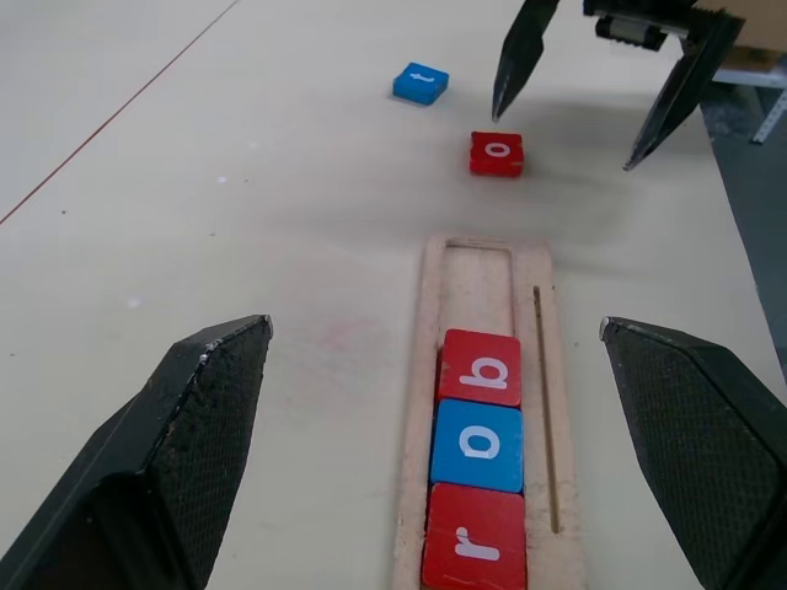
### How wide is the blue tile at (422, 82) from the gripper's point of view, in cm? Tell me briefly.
Measured across, the blue tile at (422, 82) comes to 3.2 cm.

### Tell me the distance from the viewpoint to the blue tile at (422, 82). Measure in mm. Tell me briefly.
Relative to the camera, the blue tile at (422, 82) sits at a depth of 318 mm.

